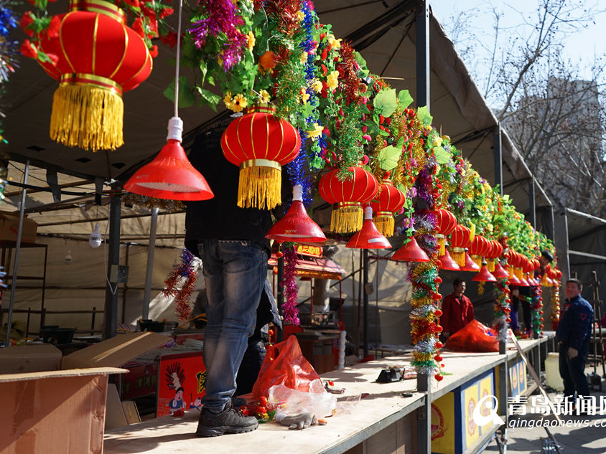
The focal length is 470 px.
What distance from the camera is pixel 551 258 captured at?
41.6ft

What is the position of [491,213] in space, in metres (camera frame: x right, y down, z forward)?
(3.28, -0.24, 8.13)

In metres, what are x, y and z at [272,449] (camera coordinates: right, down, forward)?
(-0.14, 1.02, 2.14)

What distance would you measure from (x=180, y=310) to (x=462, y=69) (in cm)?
507

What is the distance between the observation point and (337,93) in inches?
134

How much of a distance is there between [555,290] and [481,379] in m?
9.27

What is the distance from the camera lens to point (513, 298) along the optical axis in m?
11.4

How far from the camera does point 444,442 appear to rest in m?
4.69

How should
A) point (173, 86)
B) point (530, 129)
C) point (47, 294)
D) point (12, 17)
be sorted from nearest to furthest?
point (12, 17) < point (173, 86) < point (47, 294) < point (530, 129)

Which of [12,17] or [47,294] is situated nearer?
[12,17]

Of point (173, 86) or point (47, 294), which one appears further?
point (47, 294)

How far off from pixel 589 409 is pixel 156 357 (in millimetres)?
7605

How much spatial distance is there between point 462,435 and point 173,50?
181 inches

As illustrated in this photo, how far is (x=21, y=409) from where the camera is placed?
1598mm

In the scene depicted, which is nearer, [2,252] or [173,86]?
[173,86]

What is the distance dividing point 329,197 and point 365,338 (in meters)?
7.64

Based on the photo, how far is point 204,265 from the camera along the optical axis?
263 centimetres

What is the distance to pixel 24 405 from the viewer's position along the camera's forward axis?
5.27ft

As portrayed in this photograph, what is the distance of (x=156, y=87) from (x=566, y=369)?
27.6 ft

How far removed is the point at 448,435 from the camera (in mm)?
4696

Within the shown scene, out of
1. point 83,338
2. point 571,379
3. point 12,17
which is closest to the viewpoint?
point 12,17

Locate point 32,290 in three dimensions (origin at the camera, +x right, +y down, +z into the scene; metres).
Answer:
(-6.49, 1.52, 11.26)

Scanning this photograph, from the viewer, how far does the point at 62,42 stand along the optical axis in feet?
4.43
